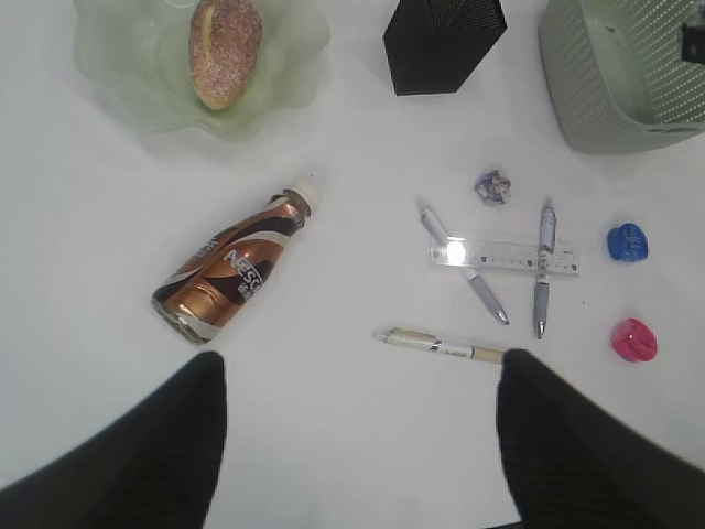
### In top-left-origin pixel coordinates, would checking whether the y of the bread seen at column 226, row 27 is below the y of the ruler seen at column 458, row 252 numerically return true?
yes

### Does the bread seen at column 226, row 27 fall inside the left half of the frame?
yes

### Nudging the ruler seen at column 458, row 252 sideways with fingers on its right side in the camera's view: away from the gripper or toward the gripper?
toward the gripper

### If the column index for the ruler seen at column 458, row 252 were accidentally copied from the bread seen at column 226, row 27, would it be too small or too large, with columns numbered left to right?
too small

